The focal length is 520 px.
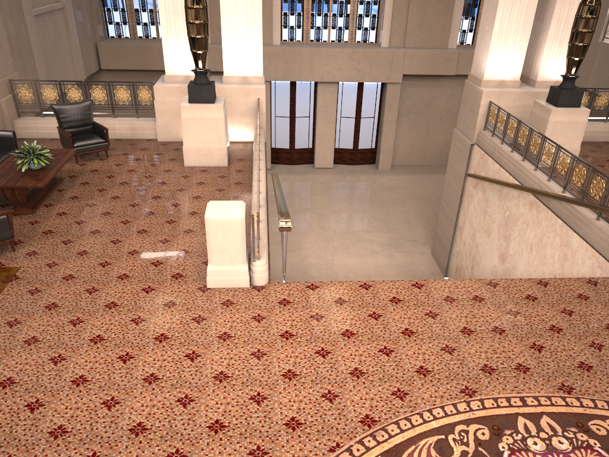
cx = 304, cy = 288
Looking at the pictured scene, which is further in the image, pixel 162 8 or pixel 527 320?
pixel 162 8

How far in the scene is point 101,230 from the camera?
6.51m

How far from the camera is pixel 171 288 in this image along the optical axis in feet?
17.8

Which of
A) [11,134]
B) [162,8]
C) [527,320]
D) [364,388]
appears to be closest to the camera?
[364,388]

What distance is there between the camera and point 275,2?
14741 mm

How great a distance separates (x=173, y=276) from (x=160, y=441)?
7.46 ft

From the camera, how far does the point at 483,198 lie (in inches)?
379

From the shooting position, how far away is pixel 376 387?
4272 millimetres

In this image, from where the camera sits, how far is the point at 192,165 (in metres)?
8.52

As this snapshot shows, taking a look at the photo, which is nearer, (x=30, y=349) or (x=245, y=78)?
(x=30, y=349)

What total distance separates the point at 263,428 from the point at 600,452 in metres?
2.45

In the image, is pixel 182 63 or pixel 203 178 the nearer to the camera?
pixel 203 178

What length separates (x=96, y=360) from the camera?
4453mm

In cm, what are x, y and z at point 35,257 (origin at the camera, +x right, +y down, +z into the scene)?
(-302, -35, 589)

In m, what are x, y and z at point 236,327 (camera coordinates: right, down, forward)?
(-0.63, 0.36, 4.90)

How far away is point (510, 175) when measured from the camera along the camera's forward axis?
28.1 feet

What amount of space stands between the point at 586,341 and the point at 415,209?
10.2 meters

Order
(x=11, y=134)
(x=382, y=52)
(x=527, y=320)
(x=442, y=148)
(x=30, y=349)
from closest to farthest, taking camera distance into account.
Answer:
(x=30, y=349) < (x=527, y=320) < (x=11, y=134) < (x=382, y=52) < (x=442, y=148)

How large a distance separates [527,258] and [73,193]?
681 cm

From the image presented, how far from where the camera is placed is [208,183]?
792 centimetres

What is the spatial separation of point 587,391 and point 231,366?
9.69ft

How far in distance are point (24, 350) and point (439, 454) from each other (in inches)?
140

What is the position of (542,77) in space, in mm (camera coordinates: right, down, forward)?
(4432, -3924, 9750)
